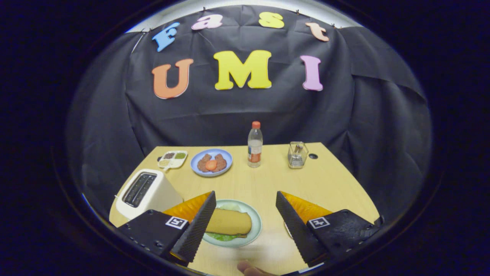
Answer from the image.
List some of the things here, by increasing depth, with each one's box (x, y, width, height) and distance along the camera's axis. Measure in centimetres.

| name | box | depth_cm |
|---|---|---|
| sandwich | [206, 209, 46, 31] | 27.0 |
| clear plastic bottle | [248, 121, 15, 47] | 49.8 |
| orange tomato slice | [205, 160, 12, 11] | 54.3 |
| brown meat | [212, 154, 15, 18] | 56.6 |
| orange letter | [152, 59, 41, 40] | 62.1 |
| blue plate | [190, 148, 42, 29] | 62.3 |
| yellow letter | [214, 50, 58, 40] | 63.3 |

